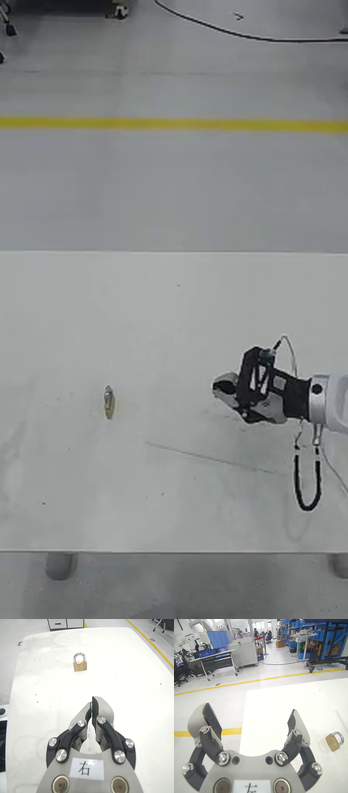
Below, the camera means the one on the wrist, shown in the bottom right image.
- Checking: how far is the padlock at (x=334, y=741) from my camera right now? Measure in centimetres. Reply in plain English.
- The camera is separated from the padlock at (x=334, y=741) by 23.0 cm.
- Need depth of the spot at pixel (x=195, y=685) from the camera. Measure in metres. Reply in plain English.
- Relative to the camera, the spot at pixel (x=195, y=685) sits at a depth of 2.306 m.
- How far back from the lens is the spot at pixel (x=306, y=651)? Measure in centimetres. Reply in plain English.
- The spot at pixel (x=306, y=651) appears at a camera distance of 272.6 cm.
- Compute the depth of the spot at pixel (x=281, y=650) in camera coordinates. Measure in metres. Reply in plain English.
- The camera sees the spot at pixel (x=281, y=650) at a depth of 3.863 m.
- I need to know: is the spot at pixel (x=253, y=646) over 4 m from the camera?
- nope
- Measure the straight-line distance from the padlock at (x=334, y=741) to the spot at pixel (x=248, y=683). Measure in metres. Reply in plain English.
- Measured in 3D, the distance from the padlock at (x=334, y=741) to the spot at pixel (x=248, y=683) is 1.861 m.
